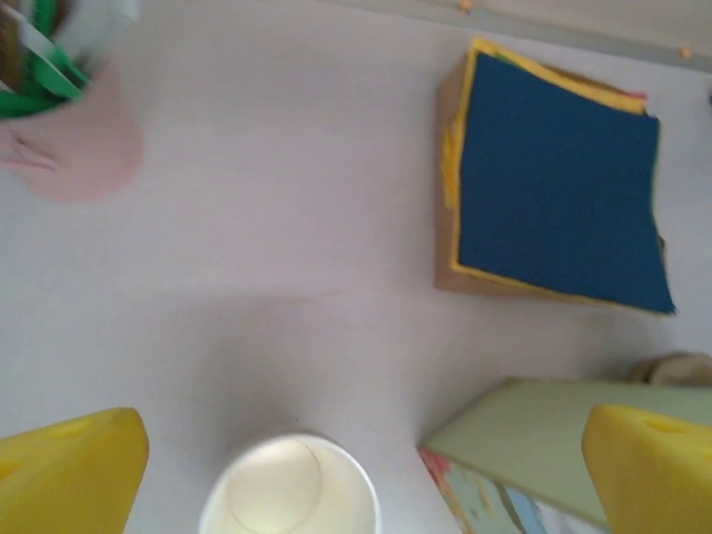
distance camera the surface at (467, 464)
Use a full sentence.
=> From the lens, the surface at (467, 464) is about 28.2 centimeters away.
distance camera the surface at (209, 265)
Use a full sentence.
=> From the lens, the surface at (209, 265) is about 33.8 centimeters away.
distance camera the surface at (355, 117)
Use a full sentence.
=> From the lens, the surface at (355, 117) is about 40.2 centimeters away.
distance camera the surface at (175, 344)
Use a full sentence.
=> From the lens, the surface at (175, 344) is about 31.9 centimeters away.
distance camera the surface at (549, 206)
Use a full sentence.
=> From the lens, the surface at (549, 206) is about 36.7 centimeters away.
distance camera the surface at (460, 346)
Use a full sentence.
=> From the lens, the surface at (460, 346) is about 38.4 centimeters away.
